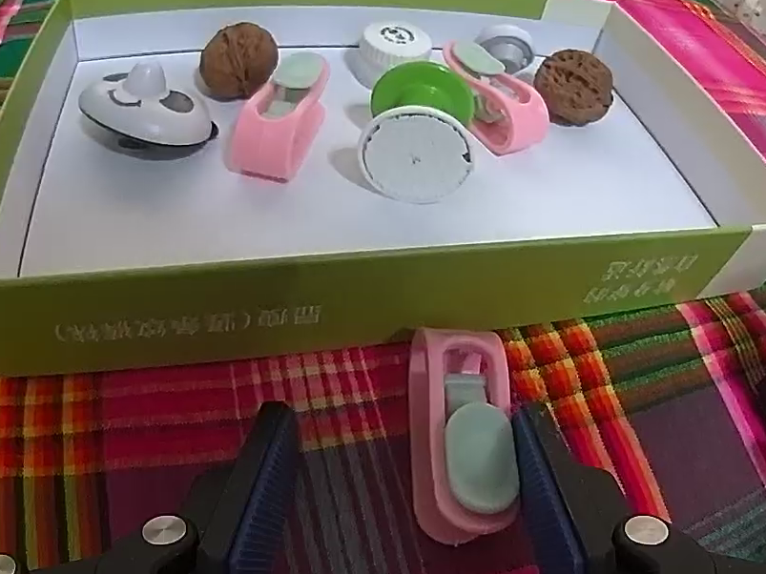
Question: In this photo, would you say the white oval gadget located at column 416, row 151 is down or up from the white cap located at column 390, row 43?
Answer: Down

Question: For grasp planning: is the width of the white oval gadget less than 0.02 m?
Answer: No

